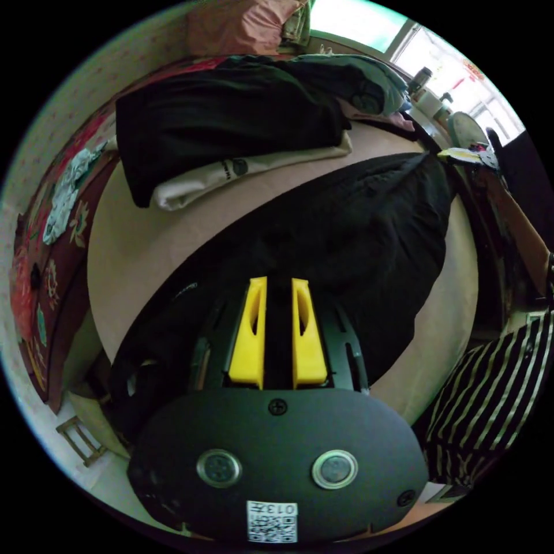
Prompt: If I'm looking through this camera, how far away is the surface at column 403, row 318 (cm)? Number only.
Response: 24.7

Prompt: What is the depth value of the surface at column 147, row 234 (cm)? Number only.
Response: 21.6

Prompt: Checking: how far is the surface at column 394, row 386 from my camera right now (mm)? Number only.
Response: 248

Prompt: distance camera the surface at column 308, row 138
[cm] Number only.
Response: 21.8

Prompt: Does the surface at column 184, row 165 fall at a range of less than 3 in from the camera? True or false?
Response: false

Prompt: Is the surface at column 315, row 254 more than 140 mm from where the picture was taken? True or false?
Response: true

